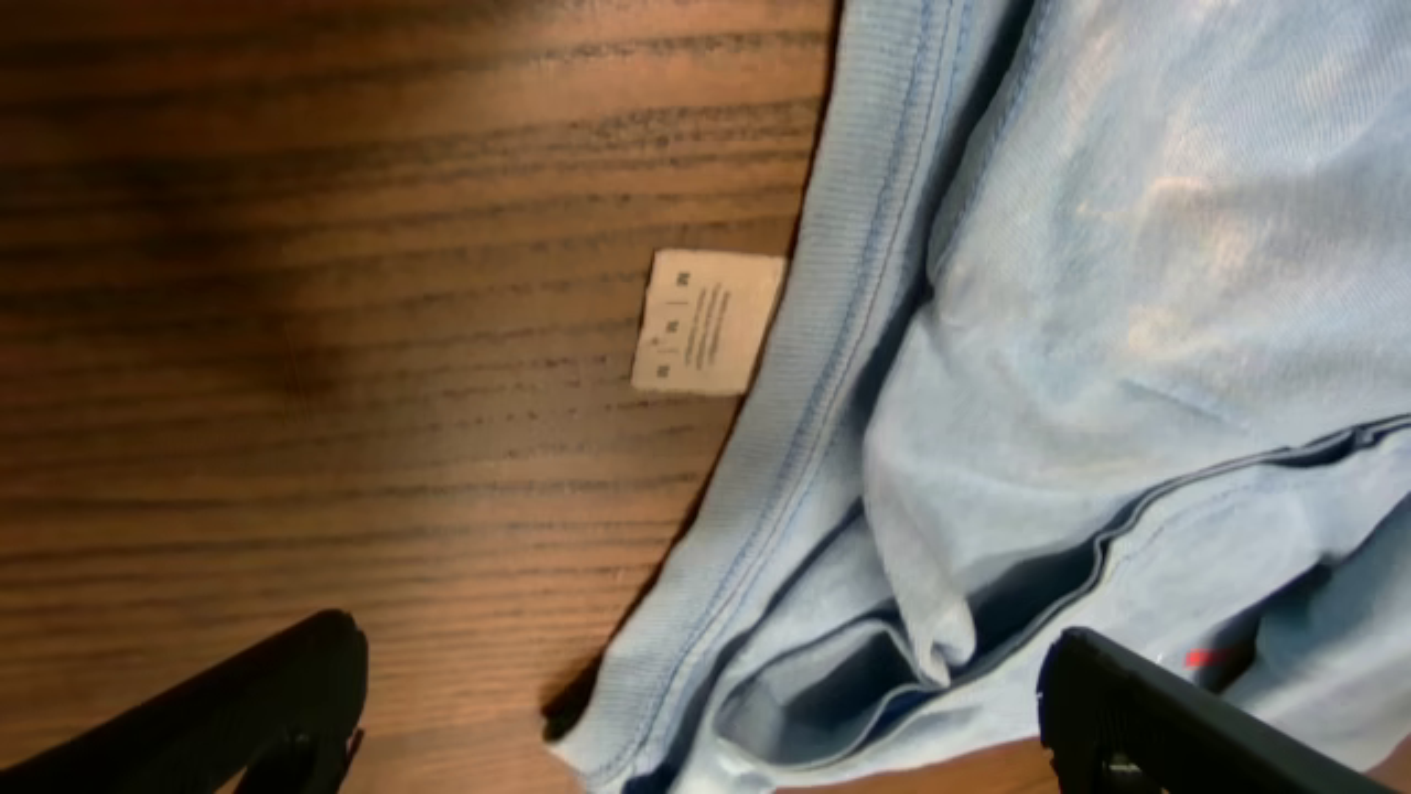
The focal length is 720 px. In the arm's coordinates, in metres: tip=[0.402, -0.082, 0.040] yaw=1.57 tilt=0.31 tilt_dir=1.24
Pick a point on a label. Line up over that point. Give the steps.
Label: pixel (713, 290)
Spot straight below the gripper: (626, 444)
Offset right in the image ≈ 0.016 m
Offset up in the image ≈ 0.030 m
Image right, in the arm's axes = (cos(yaw), sin(yaw)) = (cos(1.57), sin(1.57)) = (0.001, 1.000)
Image up, in the arm's axes = (-sin(yaw), cos(yaw)) = (-1.000, 0.001)
Move = offset right * image right + offset up * image up = 0.016 * (0.001, 1.000) + 0.030 * (-1.000, 0.001) = (-0.030, 0.016) m
Target = tip + move = (0.402, -0.082) + (-0.030, 0.016) = (0.372, -0.066) m
Length of the move = sqrt((-0.030)^2 + 0.016^2) = 0.034 m
Lined up to begin with (within 0.02 m)? 0.034 >= 0.02, so no
